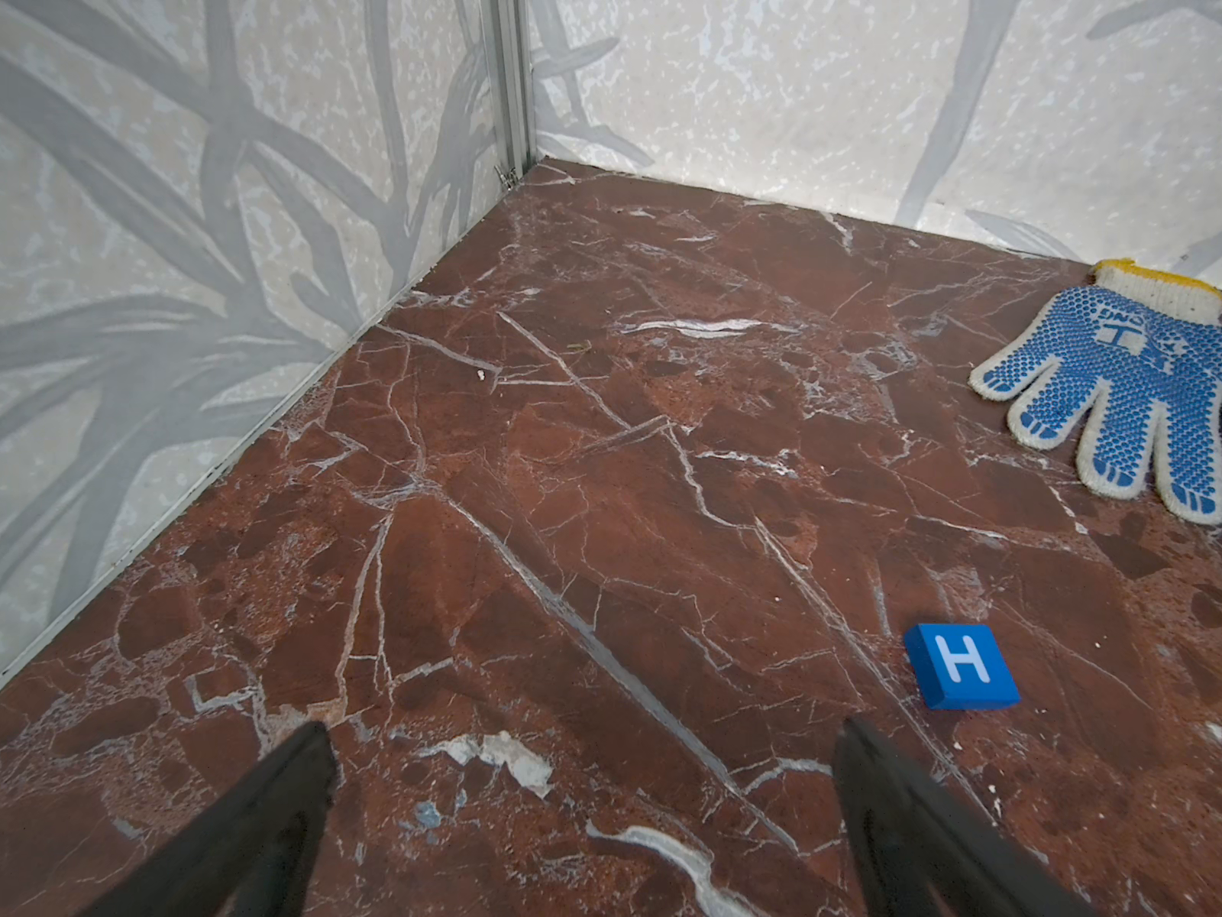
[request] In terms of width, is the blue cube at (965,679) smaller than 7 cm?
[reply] Yes
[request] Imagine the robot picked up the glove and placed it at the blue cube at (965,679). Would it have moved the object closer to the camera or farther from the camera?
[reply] Closer
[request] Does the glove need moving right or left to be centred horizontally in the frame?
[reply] Left
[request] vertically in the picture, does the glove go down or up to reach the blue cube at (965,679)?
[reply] Down
